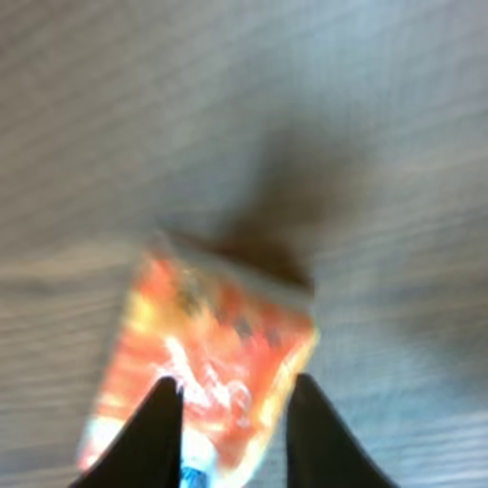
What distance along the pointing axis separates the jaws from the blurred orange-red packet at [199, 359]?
Approximately 0.029 meters.

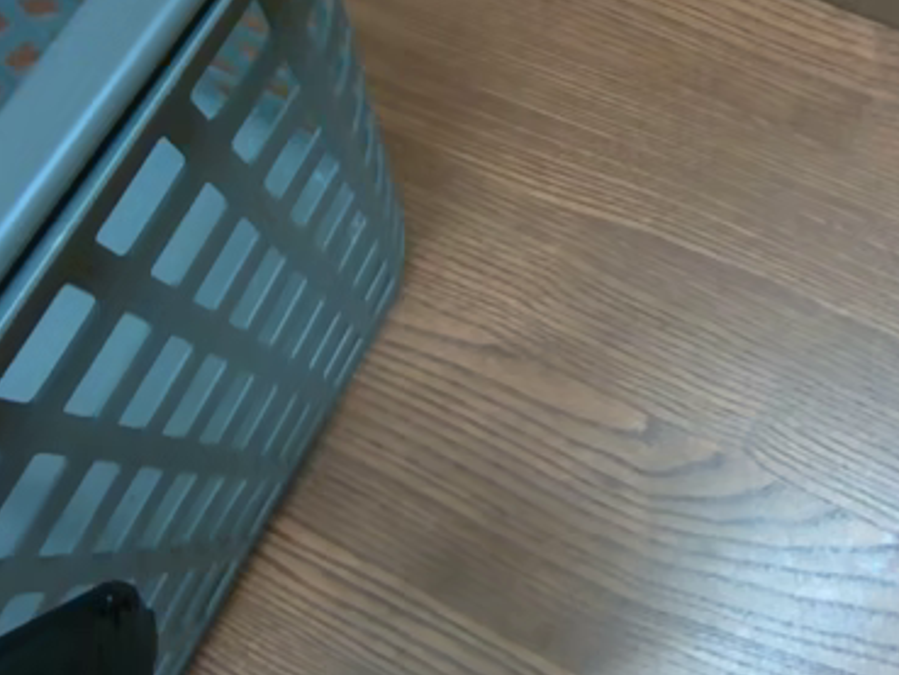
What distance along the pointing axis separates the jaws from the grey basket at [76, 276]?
Approximately 0.069 meters.

